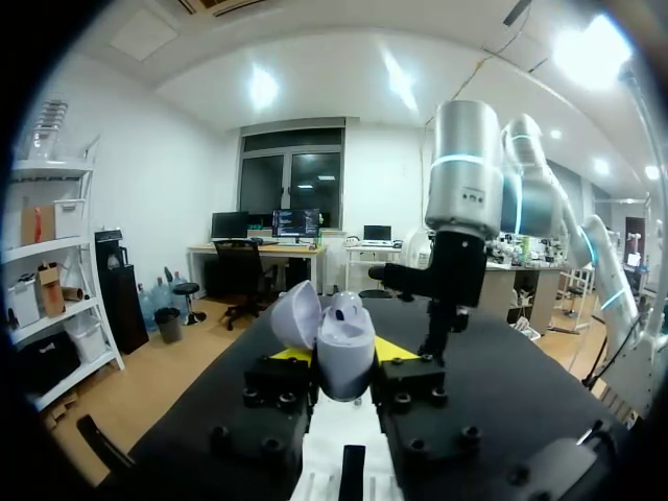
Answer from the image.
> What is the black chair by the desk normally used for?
It is normally used for sitting on while working at a desk.
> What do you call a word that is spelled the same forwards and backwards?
A word that reads the same in both directions is called a palindrome.
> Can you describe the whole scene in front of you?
A black gripper is holding a pale, rounded object with an open lid above a dark tabletop, and a silver and white robot arm stands to the right. Behind it is a bright room with white walls, desks with computer screens, and an office chair. White shelves holding boxes and bins stand on the left.
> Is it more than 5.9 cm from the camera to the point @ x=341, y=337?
yes
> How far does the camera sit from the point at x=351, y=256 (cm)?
254.4
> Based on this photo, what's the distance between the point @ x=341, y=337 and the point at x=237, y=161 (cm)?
369.7
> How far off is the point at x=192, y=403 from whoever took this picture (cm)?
20.4
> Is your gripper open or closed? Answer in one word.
Closed
